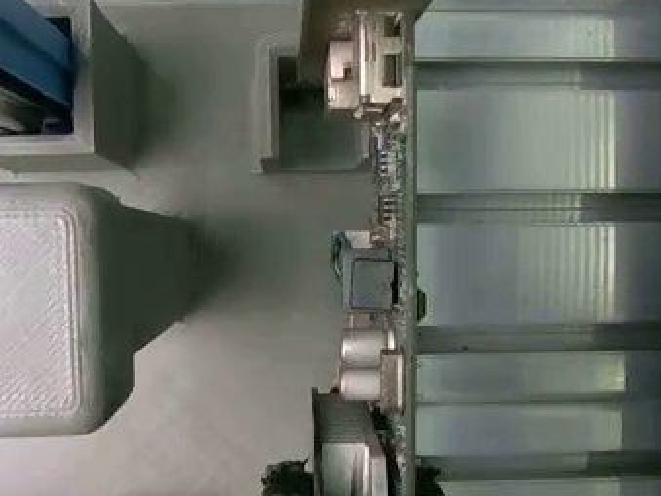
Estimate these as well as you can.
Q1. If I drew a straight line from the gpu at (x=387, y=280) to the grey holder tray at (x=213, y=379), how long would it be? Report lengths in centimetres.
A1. 10.8 cm

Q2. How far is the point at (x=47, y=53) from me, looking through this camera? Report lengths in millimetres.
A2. 168 mm

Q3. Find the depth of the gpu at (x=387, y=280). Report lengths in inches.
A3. 5.3 in

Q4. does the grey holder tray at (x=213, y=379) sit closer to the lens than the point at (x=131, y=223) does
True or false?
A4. false

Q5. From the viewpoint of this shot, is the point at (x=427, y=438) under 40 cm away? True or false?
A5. true

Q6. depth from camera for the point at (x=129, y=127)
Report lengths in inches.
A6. 8.5 in

